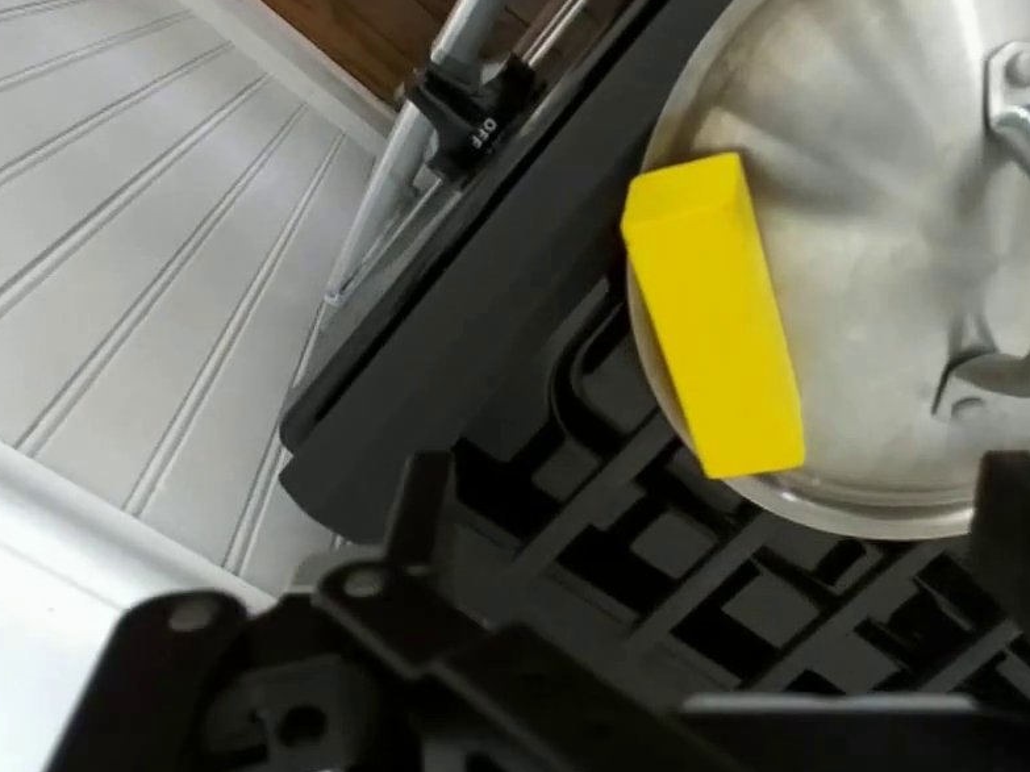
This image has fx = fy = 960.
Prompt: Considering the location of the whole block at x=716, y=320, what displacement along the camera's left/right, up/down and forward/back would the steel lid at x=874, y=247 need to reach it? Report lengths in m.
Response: 0.047 meters left / 0.020 meters down / 0.026 meters back

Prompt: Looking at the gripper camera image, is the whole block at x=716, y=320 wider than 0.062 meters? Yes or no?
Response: No

